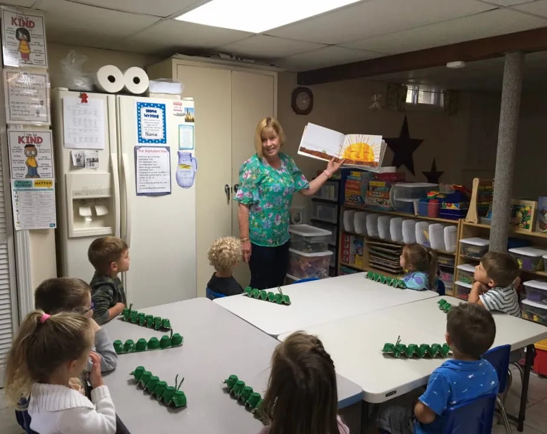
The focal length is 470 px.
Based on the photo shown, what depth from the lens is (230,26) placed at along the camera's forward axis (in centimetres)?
293

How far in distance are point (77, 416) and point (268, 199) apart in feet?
7.11

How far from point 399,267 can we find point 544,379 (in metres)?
1.33

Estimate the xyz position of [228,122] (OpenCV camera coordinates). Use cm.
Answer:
(-37, -78, 387)

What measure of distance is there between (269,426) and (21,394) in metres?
0.70

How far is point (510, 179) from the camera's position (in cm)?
304

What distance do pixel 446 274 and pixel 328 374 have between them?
9.13 feet

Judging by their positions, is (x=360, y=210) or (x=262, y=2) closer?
(x=262, y=2)

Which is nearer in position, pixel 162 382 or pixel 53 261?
pixel 162 382

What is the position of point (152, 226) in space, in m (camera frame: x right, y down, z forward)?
(-0.85, 0.06, 3.29)

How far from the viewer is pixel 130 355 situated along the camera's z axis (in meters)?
1.77

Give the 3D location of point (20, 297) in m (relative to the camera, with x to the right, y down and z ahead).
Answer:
(-1.52, 0.48, 2.80)

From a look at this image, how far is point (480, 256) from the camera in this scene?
334 cm

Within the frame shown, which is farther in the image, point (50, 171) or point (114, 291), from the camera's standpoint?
point (50, 171)

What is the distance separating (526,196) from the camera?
6.20m

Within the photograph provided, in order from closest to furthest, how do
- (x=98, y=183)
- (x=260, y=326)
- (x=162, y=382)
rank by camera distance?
(x=162, y=382) → (x=260, y=326) → (x=98, y=183)

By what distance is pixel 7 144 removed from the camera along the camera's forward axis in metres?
2.63

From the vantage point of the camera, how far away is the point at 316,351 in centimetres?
120

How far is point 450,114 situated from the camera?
5871 mm

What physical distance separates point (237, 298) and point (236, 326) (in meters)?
0.42

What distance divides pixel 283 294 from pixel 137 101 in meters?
1.63

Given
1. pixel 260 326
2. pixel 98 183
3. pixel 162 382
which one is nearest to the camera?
pixel 162 382

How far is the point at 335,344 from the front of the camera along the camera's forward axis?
6.29 feet
